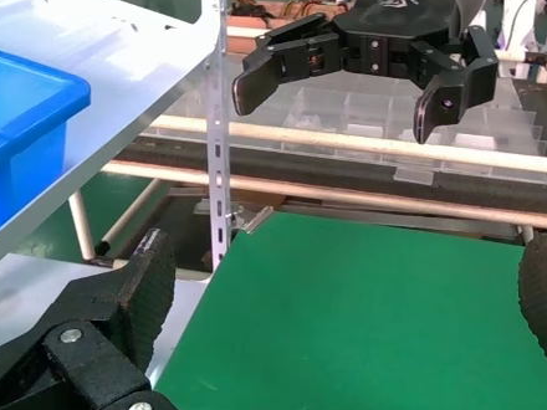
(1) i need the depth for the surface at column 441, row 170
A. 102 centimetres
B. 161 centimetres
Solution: A
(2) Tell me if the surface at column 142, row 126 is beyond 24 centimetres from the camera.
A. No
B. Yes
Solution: B
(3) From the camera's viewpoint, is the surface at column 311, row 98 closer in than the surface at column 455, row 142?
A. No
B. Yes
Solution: A
